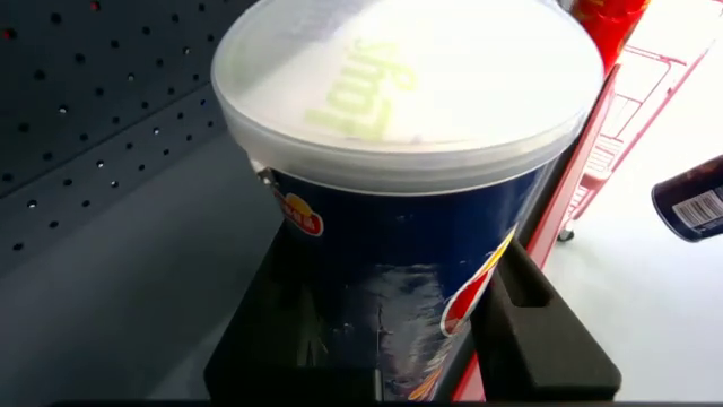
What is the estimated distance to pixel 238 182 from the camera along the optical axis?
329 millimetres

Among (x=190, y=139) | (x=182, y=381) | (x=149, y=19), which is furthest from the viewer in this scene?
(x=190, y=139)

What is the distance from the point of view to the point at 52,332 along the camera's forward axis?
24.2 cm

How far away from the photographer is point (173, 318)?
249 millimetres

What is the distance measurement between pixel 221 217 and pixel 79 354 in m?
0.127

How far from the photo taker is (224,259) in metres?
0.279

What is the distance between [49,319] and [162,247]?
8.1 cm

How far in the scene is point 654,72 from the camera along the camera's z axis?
2.841ft

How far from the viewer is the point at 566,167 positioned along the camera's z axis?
0.354m

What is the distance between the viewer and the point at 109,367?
0.749 ft

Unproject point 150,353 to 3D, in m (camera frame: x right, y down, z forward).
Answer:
(-0.133, 0.091, 0.235)

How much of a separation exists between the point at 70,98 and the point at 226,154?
12.7 centimetres

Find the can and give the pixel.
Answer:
(408, 260)

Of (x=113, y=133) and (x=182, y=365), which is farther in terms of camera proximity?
(x=113, y=133)

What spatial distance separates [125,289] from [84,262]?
1.80 inches

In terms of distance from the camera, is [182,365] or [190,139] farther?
[190,139]

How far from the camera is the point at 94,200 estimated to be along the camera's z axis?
0.296m

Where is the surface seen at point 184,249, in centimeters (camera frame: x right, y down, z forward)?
(-13.5, 3.0, 28.4)
